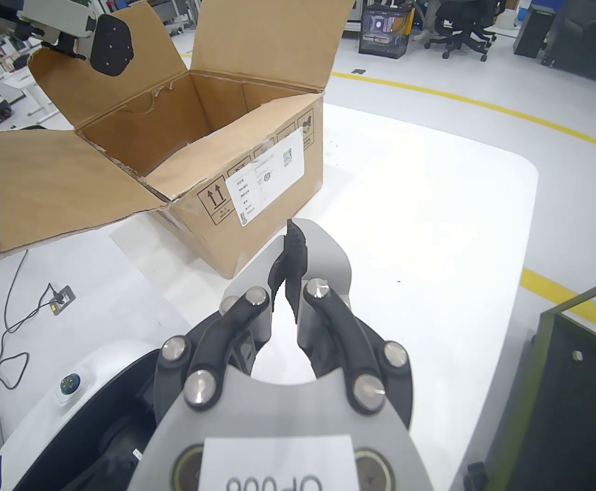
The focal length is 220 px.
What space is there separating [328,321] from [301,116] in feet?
0.866

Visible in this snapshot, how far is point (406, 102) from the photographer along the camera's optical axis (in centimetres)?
170.4

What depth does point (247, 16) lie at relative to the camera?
0.321 m

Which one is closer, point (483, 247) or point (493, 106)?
point (483, 247)

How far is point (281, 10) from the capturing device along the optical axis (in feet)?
0.940

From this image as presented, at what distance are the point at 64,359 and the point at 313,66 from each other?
1348 mm

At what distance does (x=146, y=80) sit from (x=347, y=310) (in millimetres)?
468

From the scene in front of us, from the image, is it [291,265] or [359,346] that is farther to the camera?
[291,265]

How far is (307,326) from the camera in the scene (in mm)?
86

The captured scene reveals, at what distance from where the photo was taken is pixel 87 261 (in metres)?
1.151

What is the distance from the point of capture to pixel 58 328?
3.146 ft

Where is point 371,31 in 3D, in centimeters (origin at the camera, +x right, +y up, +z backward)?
(90.9, 222.5, -221.6)

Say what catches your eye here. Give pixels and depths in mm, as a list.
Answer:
- box (273, 192): 304 mm
- floor (93, 322): 953 mm

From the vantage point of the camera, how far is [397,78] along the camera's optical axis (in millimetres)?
1945

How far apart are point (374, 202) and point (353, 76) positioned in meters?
2.308

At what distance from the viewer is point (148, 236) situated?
0.397 metres

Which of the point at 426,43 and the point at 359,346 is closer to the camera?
the point at 359,346

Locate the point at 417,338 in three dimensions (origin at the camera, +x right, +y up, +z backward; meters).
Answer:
(0.152, -0.116, -0.252)
